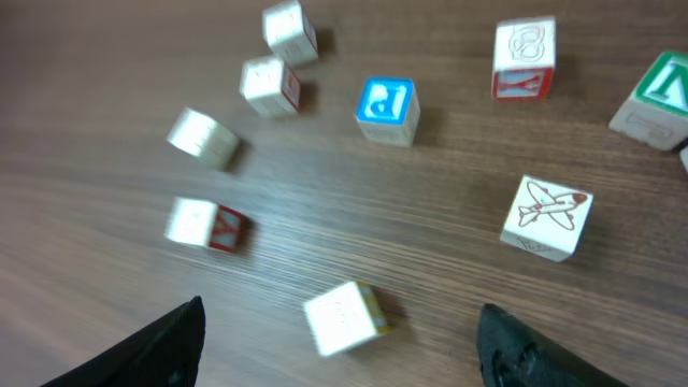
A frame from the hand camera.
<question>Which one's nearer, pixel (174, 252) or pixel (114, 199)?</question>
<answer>Pixel (174, 252)</answer>
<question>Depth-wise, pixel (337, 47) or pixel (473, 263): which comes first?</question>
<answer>Pixel (473, 263)</answer>
